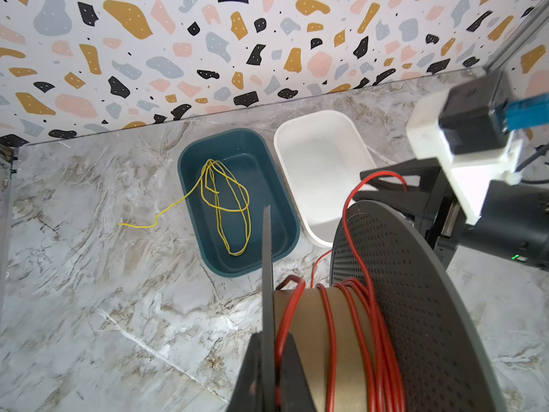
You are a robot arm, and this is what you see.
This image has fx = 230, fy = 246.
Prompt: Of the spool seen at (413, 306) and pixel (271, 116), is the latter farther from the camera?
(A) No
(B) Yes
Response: (B)

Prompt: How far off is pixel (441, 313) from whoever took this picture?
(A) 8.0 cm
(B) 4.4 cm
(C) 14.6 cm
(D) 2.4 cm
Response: (A)

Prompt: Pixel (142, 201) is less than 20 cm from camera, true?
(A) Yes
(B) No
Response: (B)

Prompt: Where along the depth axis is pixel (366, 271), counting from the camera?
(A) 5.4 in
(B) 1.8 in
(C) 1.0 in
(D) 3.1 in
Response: (A)

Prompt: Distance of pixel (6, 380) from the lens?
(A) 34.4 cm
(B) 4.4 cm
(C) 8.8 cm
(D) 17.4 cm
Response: (A)

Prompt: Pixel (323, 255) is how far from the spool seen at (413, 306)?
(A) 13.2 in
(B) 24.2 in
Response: (A)

